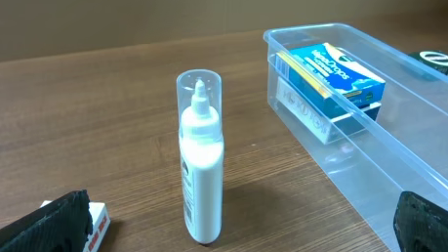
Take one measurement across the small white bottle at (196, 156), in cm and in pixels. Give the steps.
Physical size ~ 2.8 cm
Endpoints: (181, 157), (223, 156)
Size in pixels = sqrt((223 - 181)**2 + (157 - 156)**2) = 42 px
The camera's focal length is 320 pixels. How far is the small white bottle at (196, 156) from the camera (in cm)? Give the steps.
Distance = focal length * physical size / size in pixels = 320 * 2.8 / 42 = 21.3 cm
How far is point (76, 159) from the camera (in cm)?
33.2
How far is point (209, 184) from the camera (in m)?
0.217
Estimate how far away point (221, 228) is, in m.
0.271
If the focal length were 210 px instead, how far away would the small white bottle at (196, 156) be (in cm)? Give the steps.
Distance = focal length * physical size / size in pixels = 210 * 2.8 / 42 = 14.0 cm
